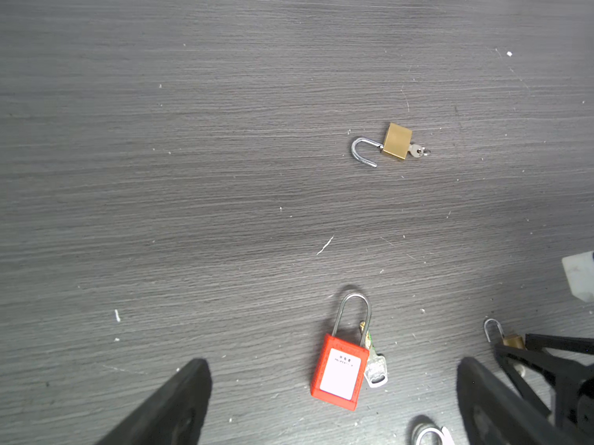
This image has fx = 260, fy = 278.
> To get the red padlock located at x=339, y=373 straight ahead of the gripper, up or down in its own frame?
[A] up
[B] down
[B]
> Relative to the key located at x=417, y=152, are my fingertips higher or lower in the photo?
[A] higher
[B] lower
[B]
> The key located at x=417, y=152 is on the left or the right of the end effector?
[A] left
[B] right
[B]
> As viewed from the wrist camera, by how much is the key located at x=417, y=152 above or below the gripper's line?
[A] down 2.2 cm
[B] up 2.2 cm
[B]
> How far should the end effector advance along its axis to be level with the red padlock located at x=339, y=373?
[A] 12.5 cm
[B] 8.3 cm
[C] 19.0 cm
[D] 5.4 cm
[B]
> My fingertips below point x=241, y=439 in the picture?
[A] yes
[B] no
[B]
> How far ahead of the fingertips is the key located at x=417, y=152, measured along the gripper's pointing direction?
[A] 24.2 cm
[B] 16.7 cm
[A]
